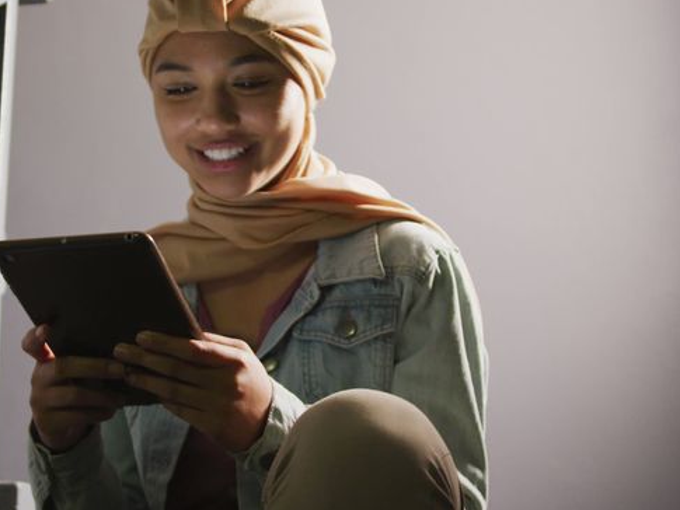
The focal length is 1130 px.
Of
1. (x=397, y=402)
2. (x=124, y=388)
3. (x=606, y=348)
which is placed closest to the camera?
(x=397, y=402)

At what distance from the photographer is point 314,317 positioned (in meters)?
1.10

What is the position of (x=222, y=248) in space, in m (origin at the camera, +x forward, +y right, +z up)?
(1.17, -0.12, 0.01)

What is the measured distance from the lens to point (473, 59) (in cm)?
271

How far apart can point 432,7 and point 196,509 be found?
6.26 ft

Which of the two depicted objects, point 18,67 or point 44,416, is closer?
point 44,416

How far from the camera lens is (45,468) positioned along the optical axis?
3.24 ft

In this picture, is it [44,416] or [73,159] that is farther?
[73,159]

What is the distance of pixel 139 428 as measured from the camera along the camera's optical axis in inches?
43.9

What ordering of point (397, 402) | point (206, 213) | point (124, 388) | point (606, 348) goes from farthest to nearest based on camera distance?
1. point (606, 348)
2. point (206, 213)
3. point (124, 388)
4. point (397, 402)

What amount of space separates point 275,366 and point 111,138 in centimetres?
184

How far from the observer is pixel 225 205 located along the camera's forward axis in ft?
3.93

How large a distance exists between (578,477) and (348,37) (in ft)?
3.81

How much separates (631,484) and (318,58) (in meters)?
1.58

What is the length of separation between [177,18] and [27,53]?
6.05 feet

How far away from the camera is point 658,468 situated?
8.11 feet

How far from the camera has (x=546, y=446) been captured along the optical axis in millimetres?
2534

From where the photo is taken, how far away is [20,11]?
2.98 m

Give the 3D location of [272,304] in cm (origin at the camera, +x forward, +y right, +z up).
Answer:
(114, -7, -5)

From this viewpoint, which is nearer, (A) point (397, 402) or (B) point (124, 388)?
(A) point (397, 402)

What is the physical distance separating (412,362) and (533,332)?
1613 millimetres

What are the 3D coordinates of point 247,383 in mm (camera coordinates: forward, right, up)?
(862, -71, -98)

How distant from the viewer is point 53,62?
287 cm
